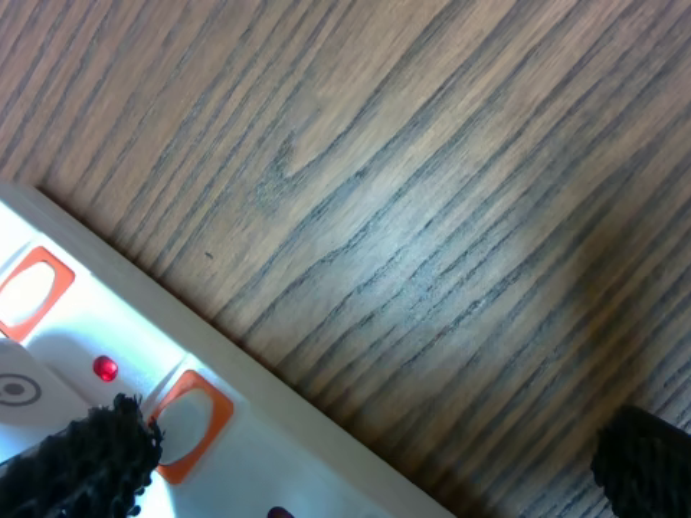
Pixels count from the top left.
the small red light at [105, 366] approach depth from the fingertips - 1.7cm.
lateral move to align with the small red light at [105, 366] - 6.6cm to the left.
